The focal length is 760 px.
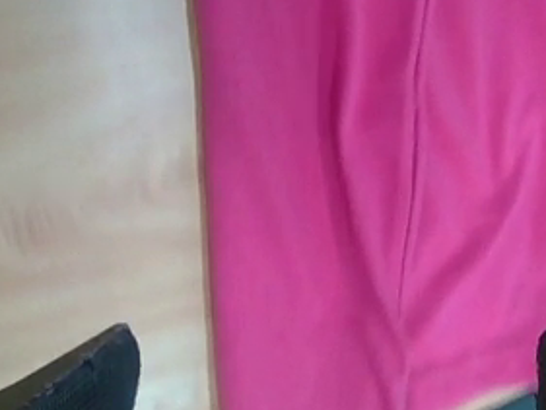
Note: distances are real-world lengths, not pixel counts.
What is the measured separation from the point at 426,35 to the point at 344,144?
49 mm

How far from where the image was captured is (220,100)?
0.798 ft

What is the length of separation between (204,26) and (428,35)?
83mm

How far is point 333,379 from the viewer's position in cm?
31.0

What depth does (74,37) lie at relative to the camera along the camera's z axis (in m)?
0.22

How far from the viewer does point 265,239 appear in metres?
0.27

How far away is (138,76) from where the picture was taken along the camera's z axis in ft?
0.76

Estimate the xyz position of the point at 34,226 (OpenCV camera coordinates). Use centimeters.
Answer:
(-7.1, 0.7, 23.4)

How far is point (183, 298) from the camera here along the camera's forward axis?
0.27 metres

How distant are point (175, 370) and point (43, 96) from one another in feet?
0.37

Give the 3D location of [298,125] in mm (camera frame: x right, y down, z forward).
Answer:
(9, -27, 258)

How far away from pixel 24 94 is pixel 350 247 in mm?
128

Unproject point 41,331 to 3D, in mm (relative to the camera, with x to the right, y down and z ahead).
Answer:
(-74, 41, 249)

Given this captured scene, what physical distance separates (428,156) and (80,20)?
140 millimetres

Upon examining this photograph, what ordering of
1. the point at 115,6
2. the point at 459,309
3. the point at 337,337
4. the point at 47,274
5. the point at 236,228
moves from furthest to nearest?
the point at 459,309 > the point at 337,337 > the point at 236,228 > the point at 47,274 > the point at 115,6

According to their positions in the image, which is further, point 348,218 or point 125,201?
point 348,218

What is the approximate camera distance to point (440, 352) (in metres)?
0.34

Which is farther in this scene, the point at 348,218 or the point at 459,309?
the point at 459,309

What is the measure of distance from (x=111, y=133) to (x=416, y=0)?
0.11 metres

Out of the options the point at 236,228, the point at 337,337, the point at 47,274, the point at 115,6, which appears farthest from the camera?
the point at 337,337

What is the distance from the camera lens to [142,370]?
0.28m

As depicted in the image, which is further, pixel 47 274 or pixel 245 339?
pixel 245 339

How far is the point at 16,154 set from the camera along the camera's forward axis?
0.734 ft
